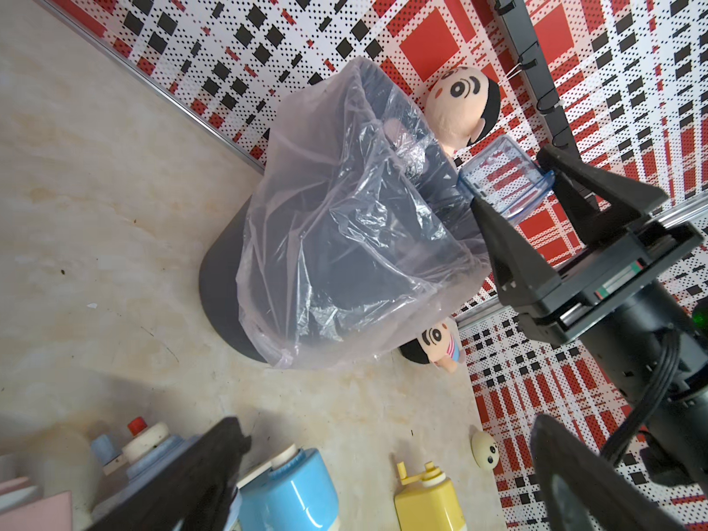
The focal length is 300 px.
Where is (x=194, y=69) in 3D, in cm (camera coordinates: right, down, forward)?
(-25.0, -29.1, 50.1)

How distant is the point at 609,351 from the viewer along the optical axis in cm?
16.7

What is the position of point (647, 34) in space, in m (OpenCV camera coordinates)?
(0.462, -0.342, 0.418)

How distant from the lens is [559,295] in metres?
0.162

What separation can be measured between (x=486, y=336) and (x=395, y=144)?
0.756 meters

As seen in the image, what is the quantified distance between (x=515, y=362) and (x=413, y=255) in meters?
0.795

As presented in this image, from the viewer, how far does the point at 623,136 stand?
1.761ft

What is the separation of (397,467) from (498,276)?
15.33 inches

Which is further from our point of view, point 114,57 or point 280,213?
point 114,57

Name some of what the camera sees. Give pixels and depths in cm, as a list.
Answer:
- bin [221,285]: 33.7 cm

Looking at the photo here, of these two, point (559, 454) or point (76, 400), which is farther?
point (76, 400)

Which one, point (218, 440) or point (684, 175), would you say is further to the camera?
point (684, 175)

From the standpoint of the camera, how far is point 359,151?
0.646 feet

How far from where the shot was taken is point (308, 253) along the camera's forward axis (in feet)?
0.685

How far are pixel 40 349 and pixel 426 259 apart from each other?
0.309m

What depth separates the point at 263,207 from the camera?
25.4cm

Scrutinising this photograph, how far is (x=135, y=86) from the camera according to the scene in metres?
0.452

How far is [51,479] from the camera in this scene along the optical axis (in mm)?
236
